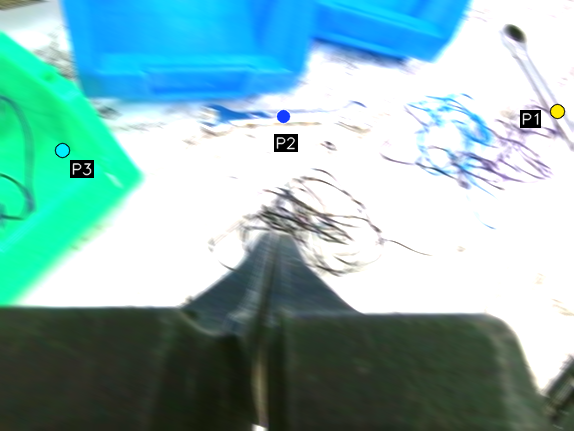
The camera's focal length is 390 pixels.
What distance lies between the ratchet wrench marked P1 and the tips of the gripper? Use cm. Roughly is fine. Approximately 42 cm.
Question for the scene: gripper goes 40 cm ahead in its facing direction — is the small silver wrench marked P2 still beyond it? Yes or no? No.
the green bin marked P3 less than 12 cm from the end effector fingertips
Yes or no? No.
